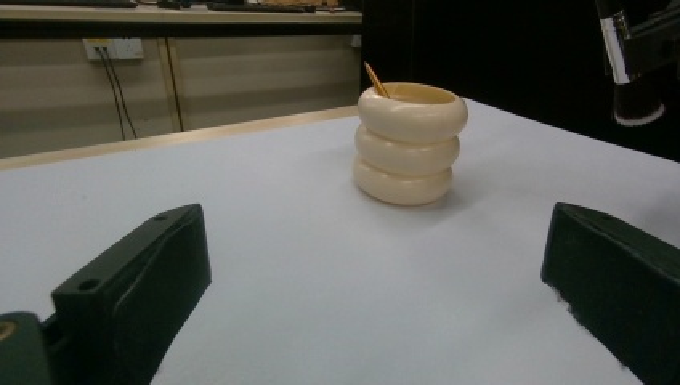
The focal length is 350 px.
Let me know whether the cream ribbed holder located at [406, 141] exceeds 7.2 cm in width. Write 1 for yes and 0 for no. 1
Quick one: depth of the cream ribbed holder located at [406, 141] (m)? about 0.306 m
